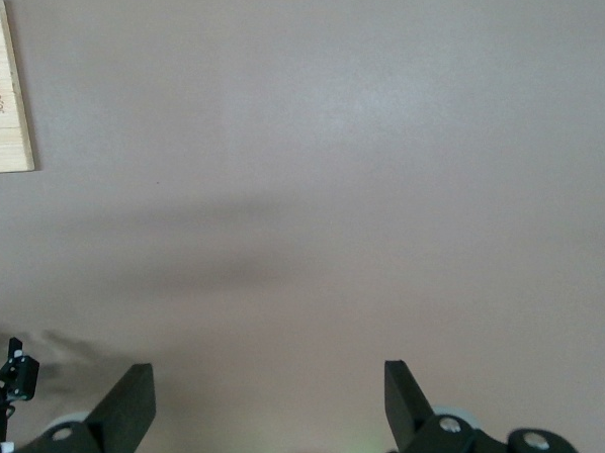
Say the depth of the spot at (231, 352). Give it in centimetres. 65.0 cm
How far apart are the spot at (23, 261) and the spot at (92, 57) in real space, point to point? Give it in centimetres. 33.7 cm
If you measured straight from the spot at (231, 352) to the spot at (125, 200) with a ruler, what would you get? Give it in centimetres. 29.7 cm
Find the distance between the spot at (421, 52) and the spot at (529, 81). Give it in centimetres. 16.5 cm
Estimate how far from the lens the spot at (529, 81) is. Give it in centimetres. 56.8 cm
